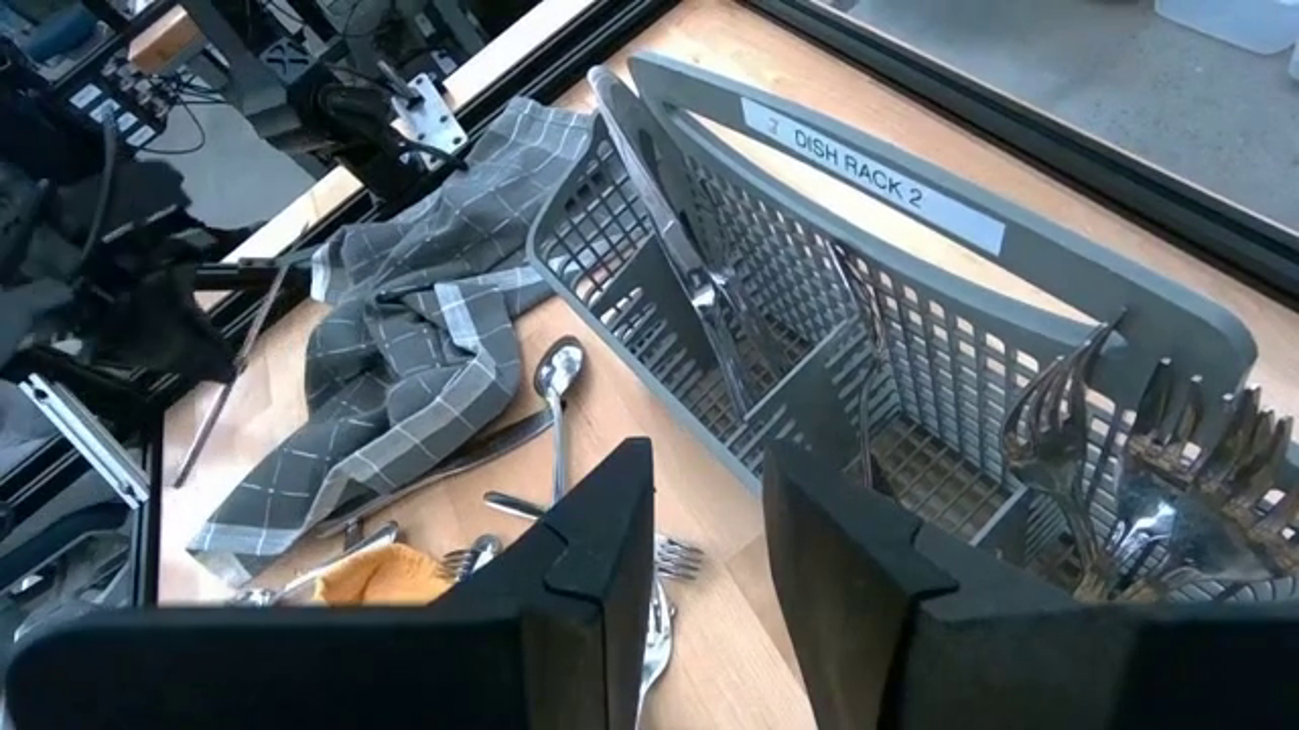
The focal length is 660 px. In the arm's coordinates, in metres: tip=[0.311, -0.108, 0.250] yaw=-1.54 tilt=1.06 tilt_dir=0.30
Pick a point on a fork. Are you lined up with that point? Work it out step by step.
Fork: at (1044, 453)
Spot straight below the gripper: (915, 701)
Error right in the picture ≈ 0.062 m
Error up in the picture ≈ 0.038 m
Picture right, in the arm's axes = (cos(yaw), sin(yaw)) = (cos(-1.54), sin(-1.54)) = (0.031, -1.000)
Picture up, in the arm's axes = (-sin(yaw), cos(yaw)) = (1.000, 0.031)
Move = error right · picture right + error up · picture up = 0.062 · (0.031, -1.000) + 0.038 · (1.000, 0.031) = (0.040, -0.061) m
New position = tip + move = (0.311, -0.108) + (0.040, -0.061) = (0.351, -0.169) m
Distance to move = √(0.040² + (-0.061)²) = 0.073 m
Lined up (within 0.02 m)? 0.073 ≥ 0.02, so no
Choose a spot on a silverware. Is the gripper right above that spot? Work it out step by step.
Silverware: at (678, 558)
Spot straight below the gripper: (915, 701)
Error right in the picture ≈ -0.108 m
Error up in the picture ≈ 0.079 m
Picture right, in the arm's axes = (cos(yaw), sin(yaw)) = (cos(-1.54), sin(-1.54)) = (0.031, -1.000)
Picture up, in the arm's axes = (-sin(yaw), cos(yaw)) = (1.000, 0.031)
Move = error right · picture right + error up · picture up = -0.108 · (0.031, -1.000) + 0.079 · (1.000, 0.031) = (0.076, 0.110) m
New position = tip + move = (0.311, -0.108) + (0.076, 0.110) = (0.387, 0.002) m
Distance to move = √(0.076² + 0.110²) = 0.134 m
Lined up (within 0.02 m)? 0.134 ≥ 0.02, so no
